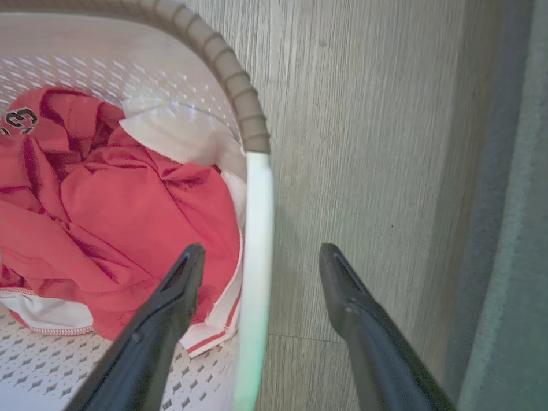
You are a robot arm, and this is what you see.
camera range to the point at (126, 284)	17 cm
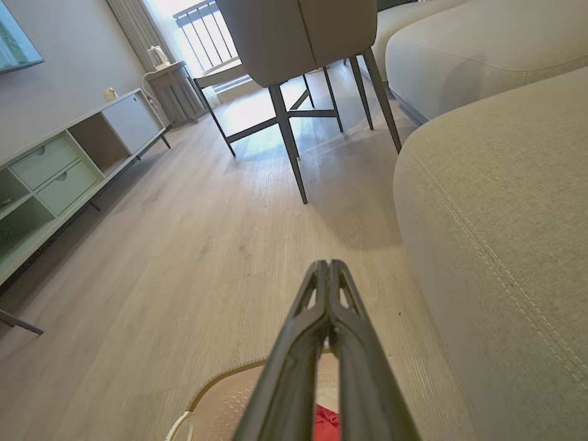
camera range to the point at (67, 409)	79 cm
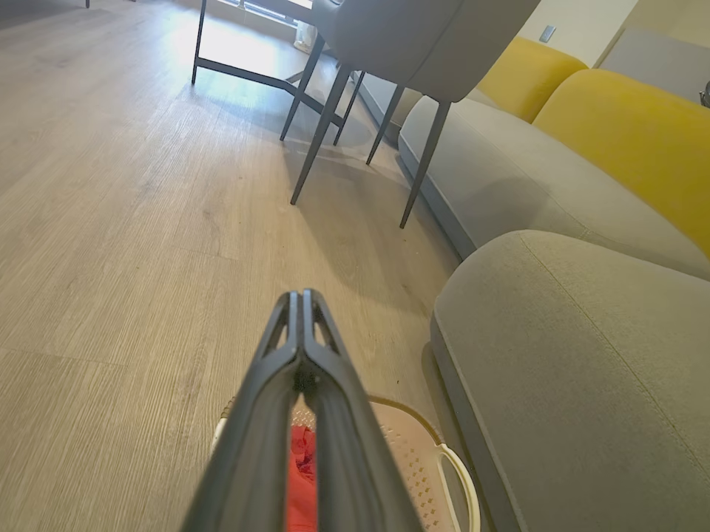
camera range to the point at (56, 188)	75 cm
